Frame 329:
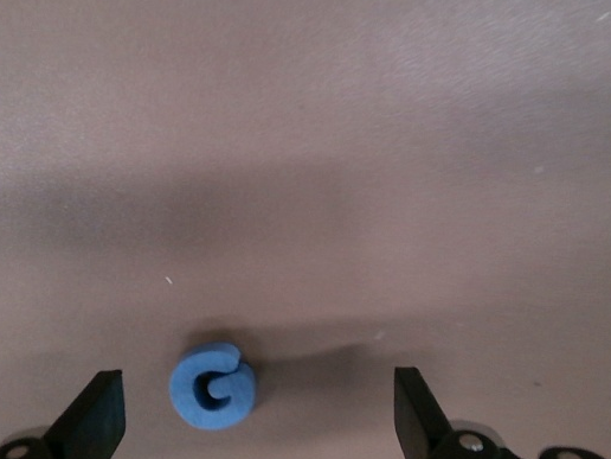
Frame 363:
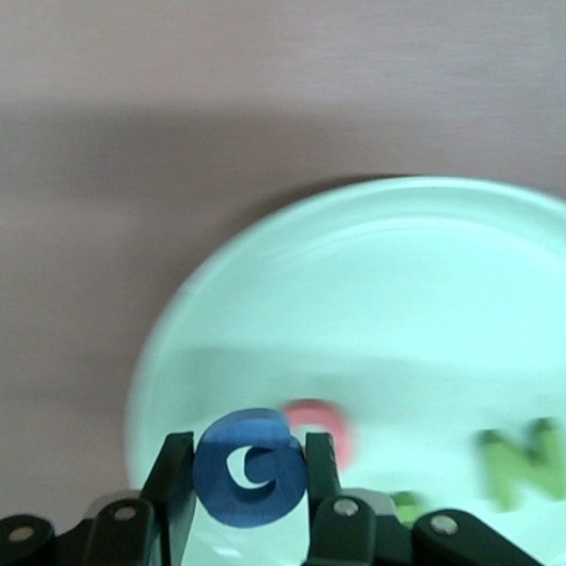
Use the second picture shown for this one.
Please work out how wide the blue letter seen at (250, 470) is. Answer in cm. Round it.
3 centimeters
